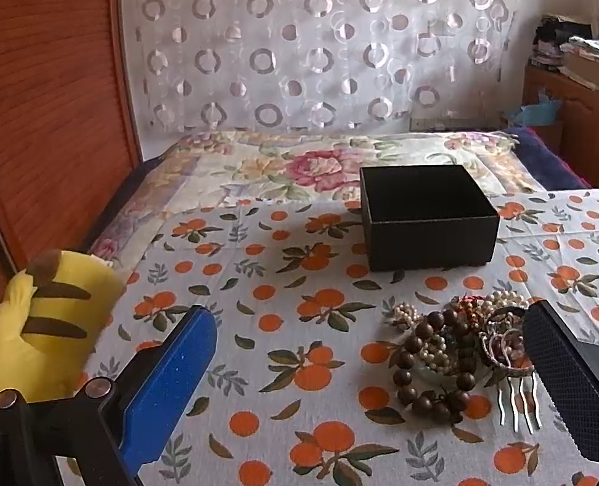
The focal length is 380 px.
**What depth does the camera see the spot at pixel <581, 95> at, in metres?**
1.398 m.

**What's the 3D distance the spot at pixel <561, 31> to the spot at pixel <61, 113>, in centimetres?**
235.5 cm.

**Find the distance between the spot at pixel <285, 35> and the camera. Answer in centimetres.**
186.6 cm.

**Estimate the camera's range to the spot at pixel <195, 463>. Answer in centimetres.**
22.0 cm.

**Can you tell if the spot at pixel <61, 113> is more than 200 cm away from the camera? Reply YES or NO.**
NO.

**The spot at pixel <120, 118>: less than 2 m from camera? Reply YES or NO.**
YES.

